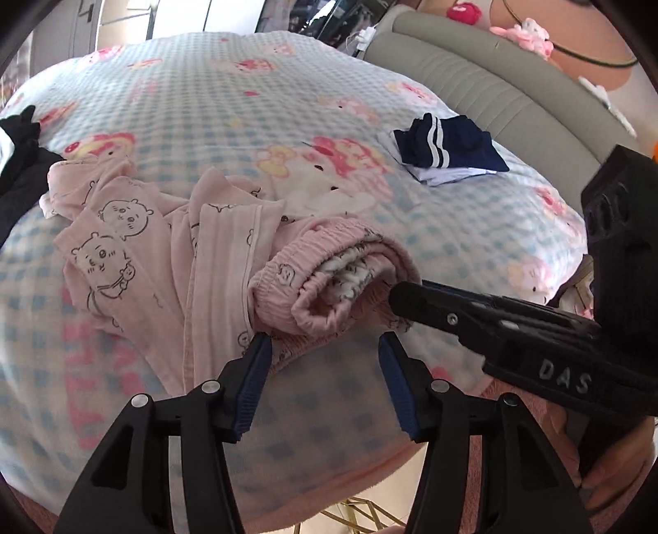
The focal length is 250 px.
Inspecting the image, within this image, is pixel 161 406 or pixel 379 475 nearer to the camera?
pixel 161 406

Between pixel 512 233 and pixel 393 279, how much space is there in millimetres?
320

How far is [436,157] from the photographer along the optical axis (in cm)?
36.7

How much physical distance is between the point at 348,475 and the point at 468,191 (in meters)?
0.447

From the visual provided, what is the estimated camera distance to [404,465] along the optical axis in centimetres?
18.2

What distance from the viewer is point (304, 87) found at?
0.535 meters

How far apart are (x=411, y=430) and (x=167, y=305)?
0.450 feet

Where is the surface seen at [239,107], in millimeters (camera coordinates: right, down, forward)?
(-148, -291, 359)

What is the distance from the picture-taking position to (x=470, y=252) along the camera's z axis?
0.263 meters

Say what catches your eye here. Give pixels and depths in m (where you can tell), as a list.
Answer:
- grey padded headboard (494, 82)
- blue-checked blanket (247, 82): 0.460 m

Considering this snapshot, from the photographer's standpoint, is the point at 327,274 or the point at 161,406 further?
the point at 327,274

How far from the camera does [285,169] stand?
0.912 ft

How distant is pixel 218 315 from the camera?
11.2 centimetres

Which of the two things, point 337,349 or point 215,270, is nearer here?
point 215,270

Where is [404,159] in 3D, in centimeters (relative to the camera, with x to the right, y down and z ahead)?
(14.0, -19.7, 39.3)

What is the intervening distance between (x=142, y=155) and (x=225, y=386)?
301 mm

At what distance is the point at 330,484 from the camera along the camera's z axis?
0.139 metres

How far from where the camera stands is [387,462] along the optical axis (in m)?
0.164
